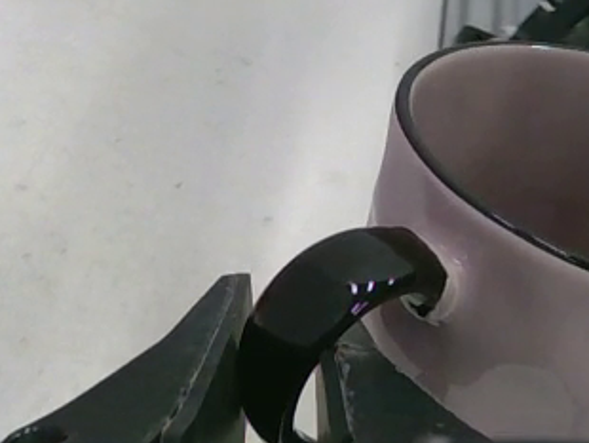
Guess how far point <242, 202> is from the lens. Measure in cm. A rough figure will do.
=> Point <242, 202> appears at a camera distance of 42 centimetres.
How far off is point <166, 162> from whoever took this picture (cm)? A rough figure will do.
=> Relative to the camera, point <166, 162> sits at a depth of 42 centimetres.
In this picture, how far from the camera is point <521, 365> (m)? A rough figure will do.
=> Point <521, 365> sits 0.12 metres from the camera.
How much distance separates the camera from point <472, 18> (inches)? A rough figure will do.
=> Measured from the camera, point <472, 18> is 22 inches away.
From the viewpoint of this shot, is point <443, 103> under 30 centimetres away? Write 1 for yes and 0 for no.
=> 1
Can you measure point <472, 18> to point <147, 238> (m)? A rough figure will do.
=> Measured point to point, point <472, 18> and point <147, 238> are 0.32 metres apart.
